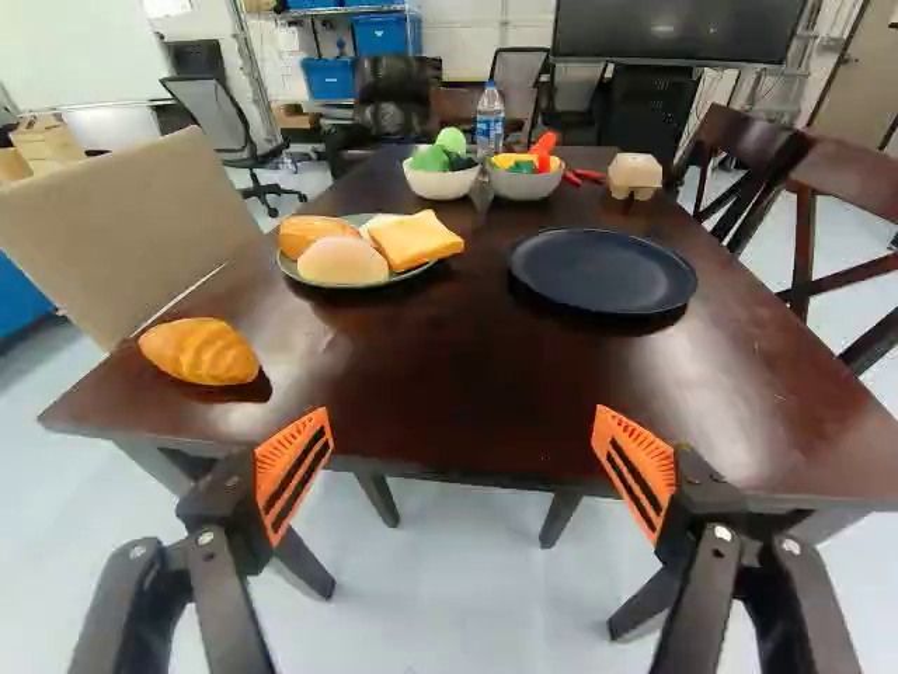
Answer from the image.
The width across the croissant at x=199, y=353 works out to 68mm.
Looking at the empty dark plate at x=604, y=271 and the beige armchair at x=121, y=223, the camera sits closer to the empty dark plate.
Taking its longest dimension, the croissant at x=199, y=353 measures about 114mm.
